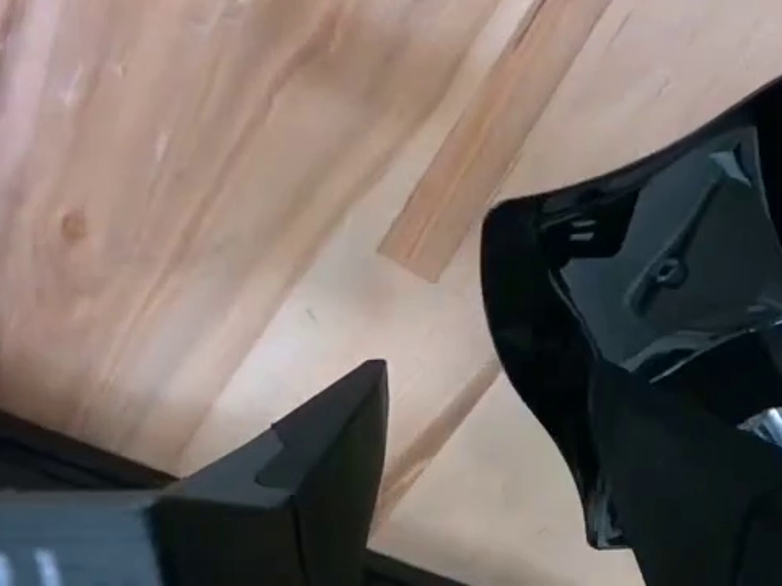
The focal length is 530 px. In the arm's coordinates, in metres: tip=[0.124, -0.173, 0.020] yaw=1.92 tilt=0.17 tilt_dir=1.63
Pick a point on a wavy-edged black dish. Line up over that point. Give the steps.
Wavy-edged black dish: pixel (742, 269)
Spot straight below the gripper: (472, 331)
Error right in the picture ≈ 0.049 m
Error up in the picture ≈ 0.024 m
Picture right, in the arm's axes = (cos(yaw), sin(yaw)) = (cos(1.92), sin(1.92)) = (-0.342, 0.940)
Picture up, in the arm's axes = (-sin(yaw), cos(yaw)) = (-0.940, -0.342)
Move = error right × picture right + error up × picture up = 0.049 × (-0.342, 0.940) + 0.024 × (-0.940, -0.342) = (-0.039, 0.038) m
New position = tip + move = (0.124, -0.173) + (-0.039, 0.038) = (0.085, -0.135) m
Distance to move = √((-0.039)² + 0.038²) = 0.054 m
Lined up already (within 0.02 m)? 0.054 ≥ 0.02, so no
